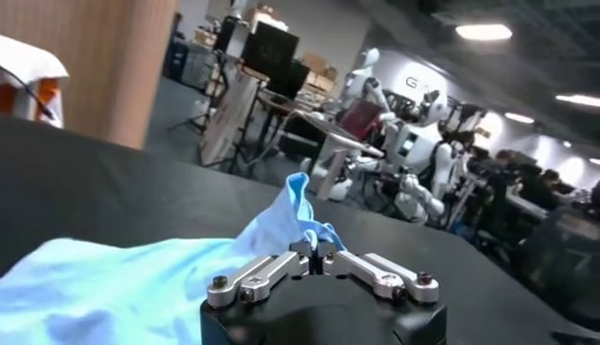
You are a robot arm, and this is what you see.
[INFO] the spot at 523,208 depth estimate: 2.760 meters
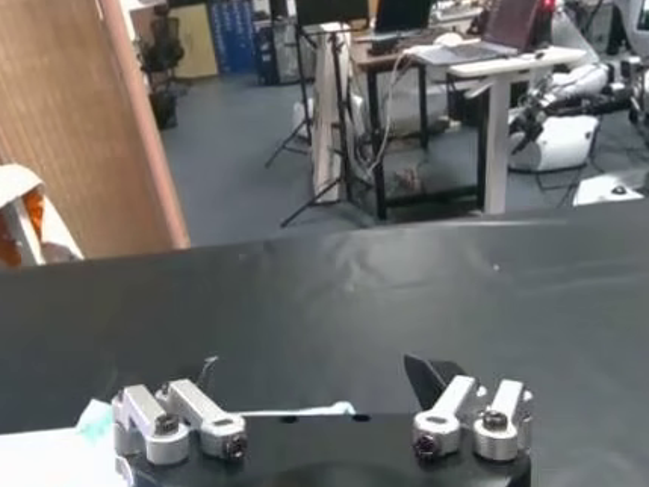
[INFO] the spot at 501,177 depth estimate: 1.694 meters
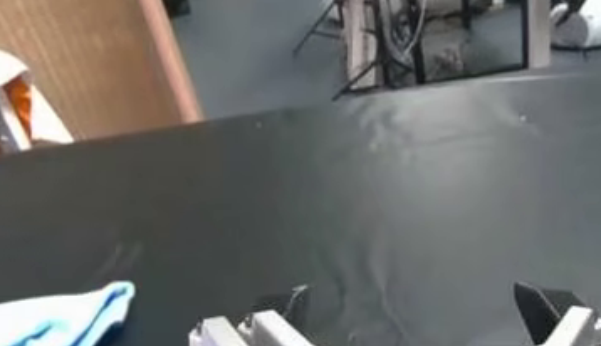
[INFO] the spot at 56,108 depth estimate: 1.975 meters
